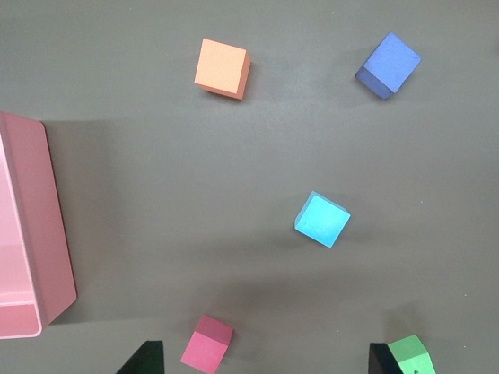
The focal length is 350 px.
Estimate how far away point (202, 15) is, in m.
0.520
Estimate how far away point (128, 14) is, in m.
0.518
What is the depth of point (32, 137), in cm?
50.8
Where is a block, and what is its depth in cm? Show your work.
Position in the image: (321, 219)
Endpoints: (302, 209), (341, 231)
Size in the image = √((341 − 302)² + (231 − 209)²) = 45 px
Actual size ≈ 6.6 cm
Depth = focal length × actual size ÷ size in the image = 350 × 6.6 ÷ 45 = 51.3 cm
